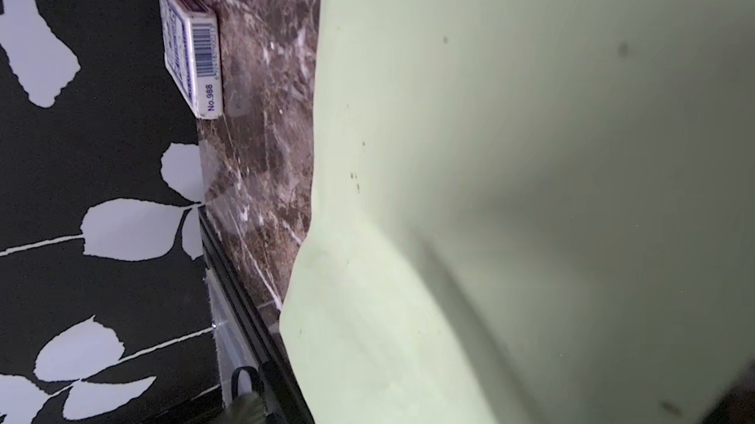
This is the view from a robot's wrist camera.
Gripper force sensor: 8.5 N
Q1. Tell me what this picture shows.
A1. It shows a pale green sheet on a brown marbled surface, with a small box beside it and a black and white leaf pattern to the left.

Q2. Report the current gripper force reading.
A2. The gripper force reading is 8.5 N.

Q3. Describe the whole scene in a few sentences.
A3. A large, pale green sheet with a crease and a few dark specks fills most of the view, lying over a brown marbled surface. To the left is a black background patterned with white leaves and stems. A small box with a barcode sits near the top, and a dark-edged object is at the lower left.

Q4. Which way, and how far, should the hand shift sideways to be centered on the lone green sheet at (601, 124)? Use a full sentence.
A4. The lateral shift required before the jaws line up with the lone green sheet at (601, 124) is 0.037 meters right.

Q5. Need the vertical delta between the gripper's pointing axis and the lone green sheet at (601, 124) in tool coordinates. Use a full sentence.
A5. In the tool frame, the up-or-down offset from the tool line to the lone green sheet at (601, 124) is 0.064 meters up.

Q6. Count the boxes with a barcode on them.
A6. There is one box with a barcode.

Q7. If the hand keeps moving straight where it points, how far until the fingertips are level with the lone green sheet at (601, 124)? Use a full sentence.
A7. Only counting the approach direction, the lone green sheet at (601, 124) is forward of the fingertip plane by 0.006 meters.

